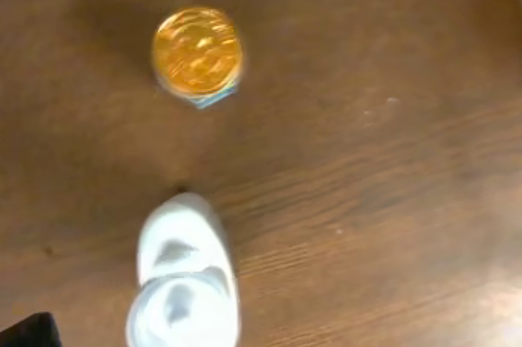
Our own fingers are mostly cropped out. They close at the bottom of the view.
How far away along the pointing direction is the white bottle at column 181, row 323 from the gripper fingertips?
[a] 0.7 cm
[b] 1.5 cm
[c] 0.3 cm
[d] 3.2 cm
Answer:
[d]
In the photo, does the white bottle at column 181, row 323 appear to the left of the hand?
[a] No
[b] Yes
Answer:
[b]
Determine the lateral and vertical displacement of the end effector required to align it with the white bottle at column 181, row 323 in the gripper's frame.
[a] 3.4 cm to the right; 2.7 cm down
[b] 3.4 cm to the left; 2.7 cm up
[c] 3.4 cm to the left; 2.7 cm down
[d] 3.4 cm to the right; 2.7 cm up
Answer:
[c]
